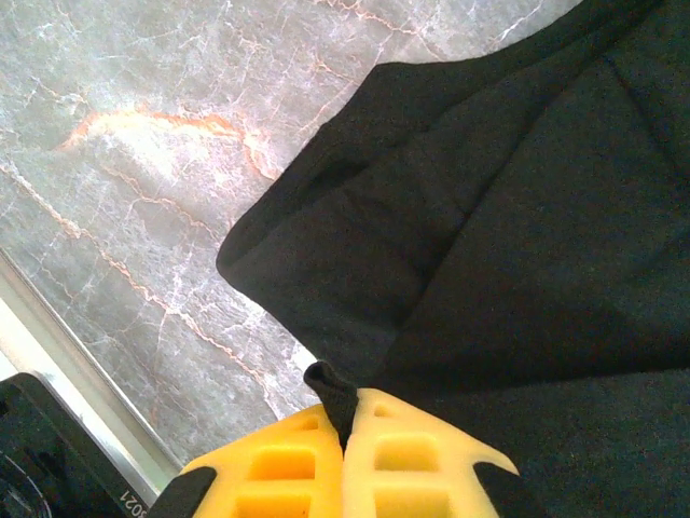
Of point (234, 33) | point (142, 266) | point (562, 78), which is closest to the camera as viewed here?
point (562, 78)

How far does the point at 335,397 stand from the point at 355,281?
70 mm

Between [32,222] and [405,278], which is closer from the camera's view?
[405,278]

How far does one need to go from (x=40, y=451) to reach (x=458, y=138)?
22.8 cm

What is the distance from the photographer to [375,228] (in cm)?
15.2

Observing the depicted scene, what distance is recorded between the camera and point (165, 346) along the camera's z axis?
0.185 meters

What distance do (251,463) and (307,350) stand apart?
0.355ft

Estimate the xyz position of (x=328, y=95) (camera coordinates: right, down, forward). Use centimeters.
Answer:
(-0.4, -6.1, 15.8)

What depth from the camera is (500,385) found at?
151mm

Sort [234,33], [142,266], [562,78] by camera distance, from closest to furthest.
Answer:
[562,78] < [234,33] < [142,266]

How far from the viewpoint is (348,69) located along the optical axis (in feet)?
0.510

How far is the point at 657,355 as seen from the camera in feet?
0.464

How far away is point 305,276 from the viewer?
15.4 cm

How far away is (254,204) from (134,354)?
90 mm

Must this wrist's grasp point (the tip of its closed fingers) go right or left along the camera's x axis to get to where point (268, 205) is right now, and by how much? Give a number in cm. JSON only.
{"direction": "left", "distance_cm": 2.8}

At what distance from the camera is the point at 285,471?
0.073 m

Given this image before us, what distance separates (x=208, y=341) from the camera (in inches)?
7.14

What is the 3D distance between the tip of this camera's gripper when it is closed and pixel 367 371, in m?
0.066

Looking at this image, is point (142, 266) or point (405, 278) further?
point (142, 266)

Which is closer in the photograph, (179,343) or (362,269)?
(362,269)

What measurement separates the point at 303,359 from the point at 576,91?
0.139m

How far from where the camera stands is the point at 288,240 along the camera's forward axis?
15.3 cm

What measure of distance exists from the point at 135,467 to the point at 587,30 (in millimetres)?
256

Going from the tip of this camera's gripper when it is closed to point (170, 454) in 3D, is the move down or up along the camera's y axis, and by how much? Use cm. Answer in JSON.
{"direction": "down", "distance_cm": 5.5}

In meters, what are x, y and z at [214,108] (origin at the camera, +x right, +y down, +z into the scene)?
(-0.049, -0.059, 0.165)

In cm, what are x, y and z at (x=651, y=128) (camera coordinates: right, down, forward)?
(10.0, -4.2, 13.5)

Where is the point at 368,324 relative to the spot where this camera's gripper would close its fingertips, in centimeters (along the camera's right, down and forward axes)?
(0.9, -1.1, 6.2)
